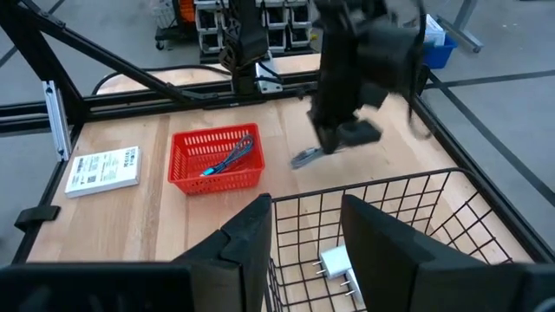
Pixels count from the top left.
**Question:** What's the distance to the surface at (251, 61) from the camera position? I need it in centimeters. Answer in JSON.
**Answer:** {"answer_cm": 57}

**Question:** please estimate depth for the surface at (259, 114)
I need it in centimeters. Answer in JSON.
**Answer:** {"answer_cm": 62}

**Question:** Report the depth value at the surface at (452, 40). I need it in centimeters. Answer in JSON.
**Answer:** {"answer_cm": 221}

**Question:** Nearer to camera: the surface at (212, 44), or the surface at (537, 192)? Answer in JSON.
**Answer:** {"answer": "surface at (537, 192)"}

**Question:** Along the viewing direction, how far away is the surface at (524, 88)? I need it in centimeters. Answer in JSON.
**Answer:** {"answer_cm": 209}

